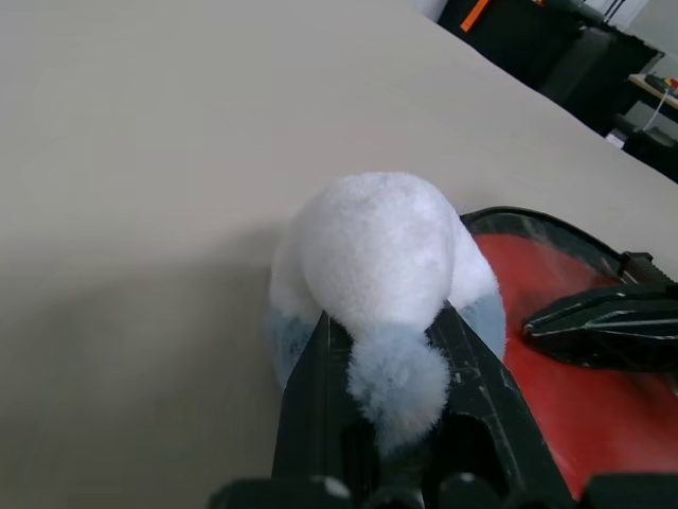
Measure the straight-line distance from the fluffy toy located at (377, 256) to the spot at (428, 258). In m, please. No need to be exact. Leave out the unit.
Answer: 0.01
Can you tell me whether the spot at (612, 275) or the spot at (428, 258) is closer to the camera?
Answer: spot at (428, 258)
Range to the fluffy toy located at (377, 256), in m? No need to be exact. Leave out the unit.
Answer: 0.07
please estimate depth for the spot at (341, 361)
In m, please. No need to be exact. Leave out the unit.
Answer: 0.07
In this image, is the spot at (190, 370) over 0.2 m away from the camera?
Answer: Nope.
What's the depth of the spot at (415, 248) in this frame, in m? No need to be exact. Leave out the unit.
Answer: 0.07
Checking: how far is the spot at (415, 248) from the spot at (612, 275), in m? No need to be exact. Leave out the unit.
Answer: 0.18
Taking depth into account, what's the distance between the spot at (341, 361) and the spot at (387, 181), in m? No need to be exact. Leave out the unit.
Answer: 0.04
